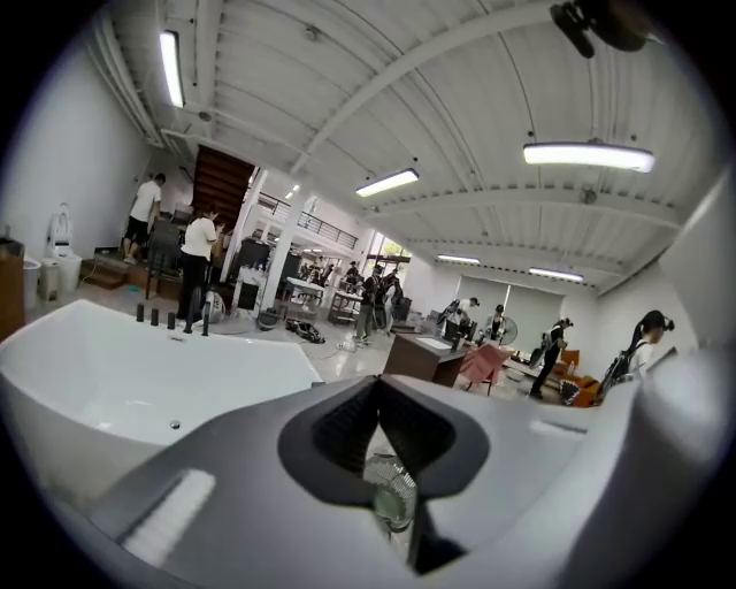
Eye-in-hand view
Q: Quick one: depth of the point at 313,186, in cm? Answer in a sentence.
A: Seen from the camera, the point at 313,186 lies at a depth of 299.4 cm.
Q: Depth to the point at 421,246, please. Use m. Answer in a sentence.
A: The distance from the camera to the point at 421,246 is 4.704 m.
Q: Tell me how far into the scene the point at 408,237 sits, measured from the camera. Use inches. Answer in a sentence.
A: From the lens, the point at 408,237 is about 191.0 in away.
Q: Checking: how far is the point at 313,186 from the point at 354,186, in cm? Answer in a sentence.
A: distance from the point at 313,186 to the point at 354,186 is roughly 82.2 cm
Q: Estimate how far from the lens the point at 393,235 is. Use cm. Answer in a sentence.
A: The point at 393,235 sits 452.2 cm from the camera.
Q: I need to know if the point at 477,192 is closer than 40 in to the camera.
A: no
